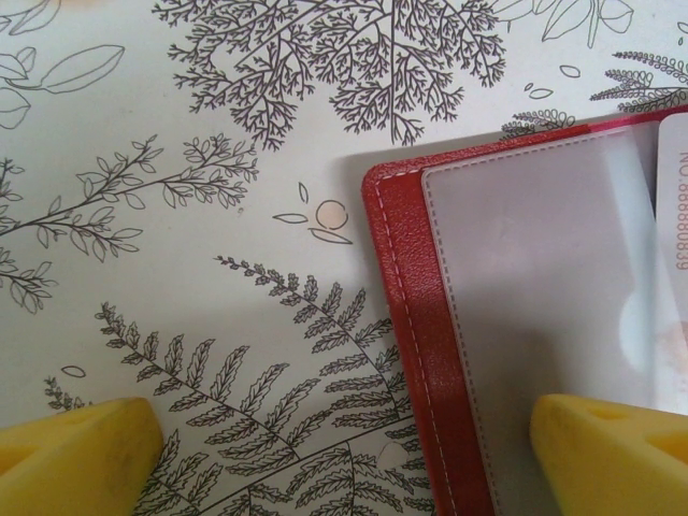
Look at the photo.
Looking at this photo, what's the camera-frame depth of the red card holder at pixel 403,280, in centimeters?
9.5 centimeters
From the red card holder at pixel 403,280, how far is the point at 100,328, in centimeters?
7.0 centimeters
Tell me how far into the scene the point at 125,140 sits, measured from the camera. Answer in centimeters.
9.8 centimeters
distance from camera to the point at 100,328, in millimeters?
94 millimeters
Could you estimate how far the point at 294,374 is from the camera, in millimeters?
97 millimeters
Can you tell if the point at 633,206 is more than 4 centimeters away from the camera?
yes
